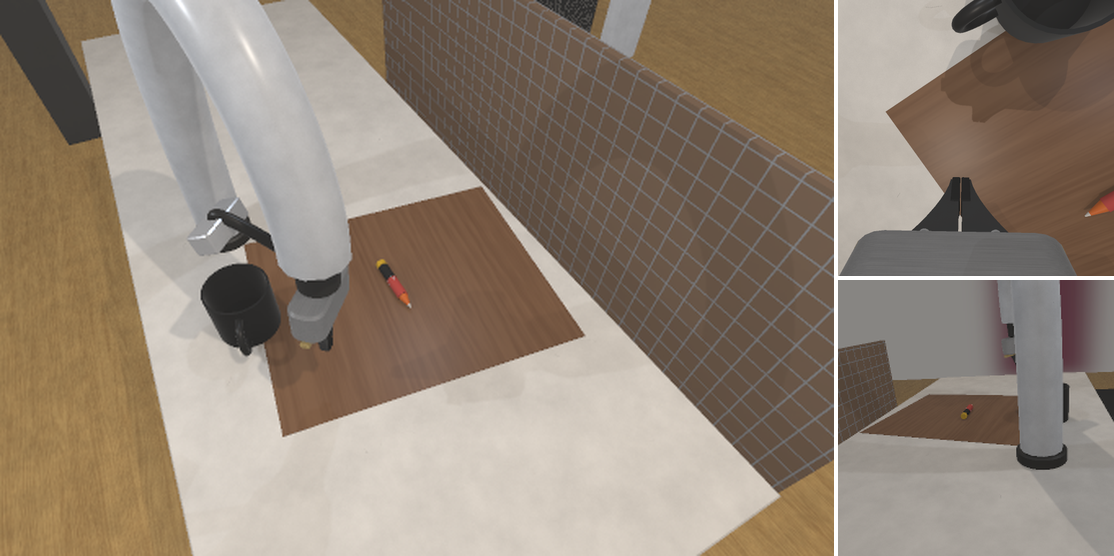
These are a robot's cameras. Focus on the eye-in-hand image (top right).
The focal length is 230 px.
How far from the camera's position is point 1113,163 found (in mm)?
251

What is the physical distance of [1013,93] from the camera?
0.760 ft

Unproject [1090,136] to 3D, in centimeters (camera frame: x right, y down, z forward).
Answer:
(11.7, -0.2, 24.3)

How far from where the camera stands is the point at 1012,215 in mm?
279

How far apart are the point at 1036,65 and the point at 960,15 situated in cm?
9.9

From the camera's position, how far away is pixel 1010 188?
26.7 centimetres

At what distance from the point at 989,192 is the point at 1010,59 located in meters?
0.149

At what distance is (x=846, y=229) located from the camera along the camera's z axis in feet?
0.984

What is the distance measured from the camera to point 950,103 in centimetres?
23.7

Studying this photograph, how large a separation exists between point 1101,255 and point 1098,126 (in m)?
0.167

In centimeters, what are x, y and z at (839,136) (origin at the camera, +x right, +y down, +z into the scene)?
(-15.8, -0.1, 25.6)

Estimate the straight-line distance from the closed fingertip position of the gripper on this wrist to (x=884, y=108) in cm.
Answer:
12.9

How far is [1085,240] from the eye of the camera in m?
0.285

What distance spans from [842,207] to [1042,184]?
10.01 inches

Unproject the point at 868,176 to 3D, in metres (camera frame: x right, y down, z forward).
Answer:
(-0.132, 0.047, 0.271)

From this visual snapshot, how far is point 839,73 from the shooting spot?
0.761 feet

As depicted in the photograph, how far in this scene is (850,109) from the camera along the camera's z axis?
24.4 cm

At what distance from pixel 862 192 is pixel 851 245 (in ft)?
0.299

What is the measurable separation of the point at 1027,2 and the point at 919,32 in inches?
4.00
